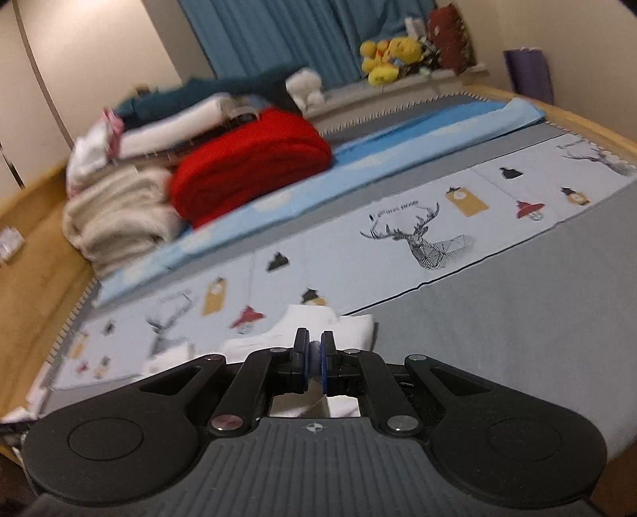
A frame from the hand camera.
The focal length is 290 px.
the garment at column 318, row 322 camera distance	480 millimetres
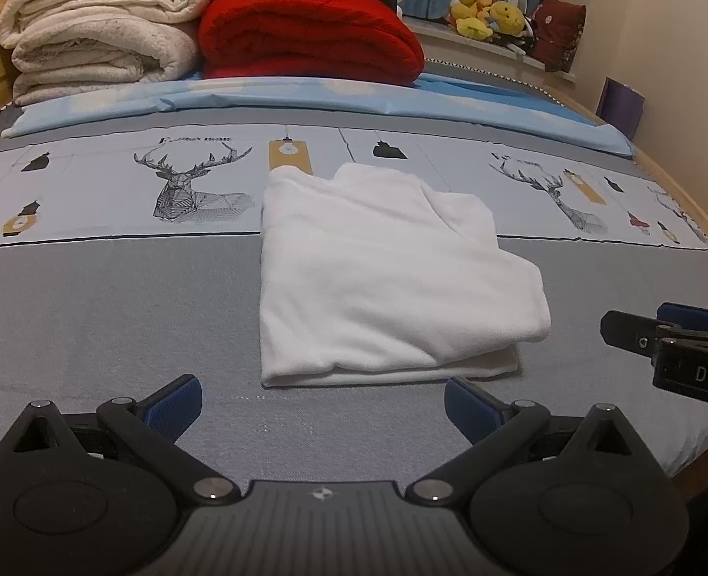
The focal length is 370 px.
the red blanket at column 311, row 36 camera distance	739 millimetres
